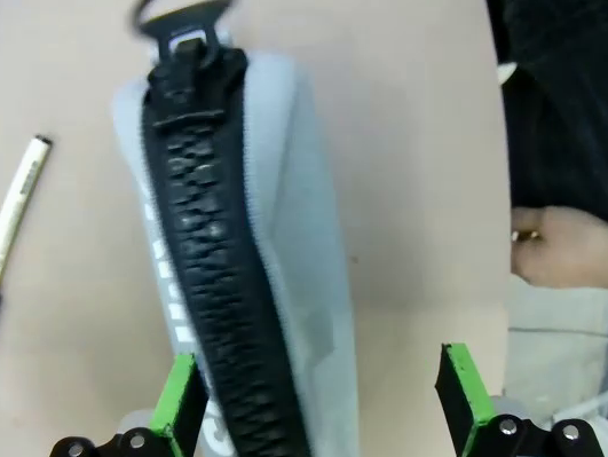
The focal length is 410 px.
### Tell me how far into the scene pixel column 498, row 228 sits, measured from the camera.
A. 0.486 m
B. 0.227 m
B

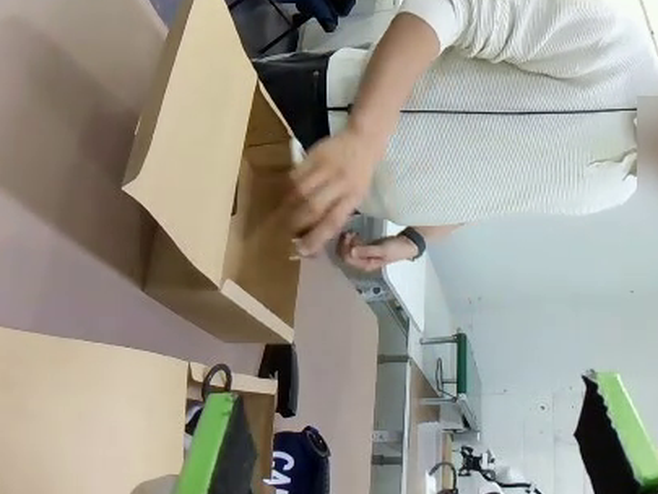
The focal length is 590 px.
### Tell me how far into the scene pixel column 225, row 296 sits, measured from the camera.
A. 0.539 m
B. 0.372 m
A

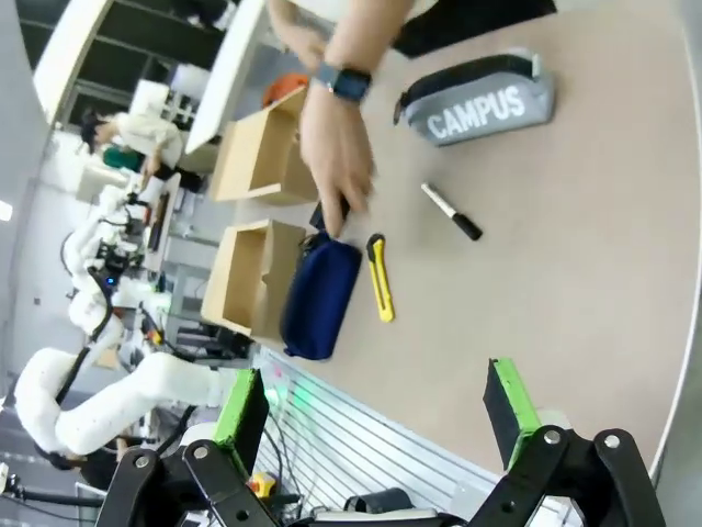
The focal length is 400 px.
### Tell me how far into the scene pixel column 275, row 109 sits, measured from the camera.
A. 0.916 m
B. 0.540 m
A

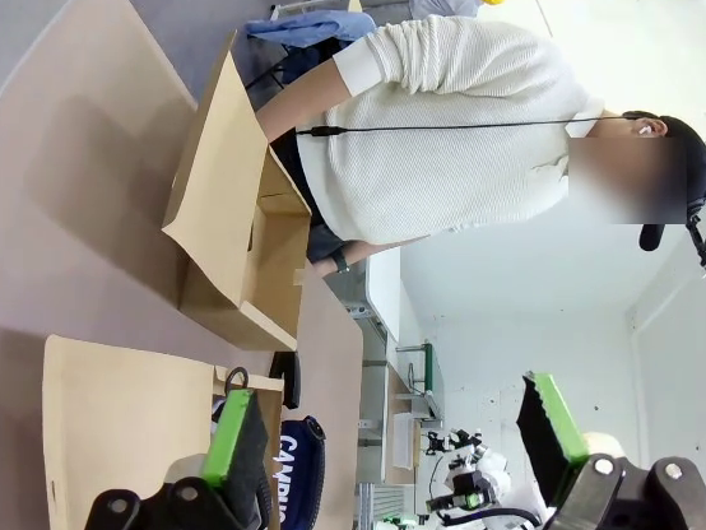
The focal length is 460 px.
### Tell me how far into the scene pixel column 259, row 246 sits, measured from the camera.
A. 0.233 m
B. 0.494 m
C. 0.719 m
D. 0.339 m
C

